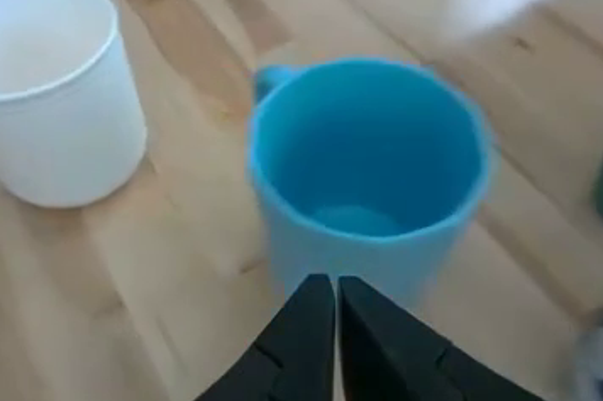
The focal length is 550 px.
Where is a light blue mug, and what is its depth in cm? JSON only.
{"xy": [371, 148], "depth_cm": 25.2}
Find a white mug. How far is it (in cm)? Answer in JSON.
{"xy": [21, 48], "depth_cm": 28.1}
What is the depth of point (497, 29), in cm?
38.8
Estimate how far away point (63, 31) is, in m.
0.279
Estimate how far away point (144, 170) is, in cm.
31.3
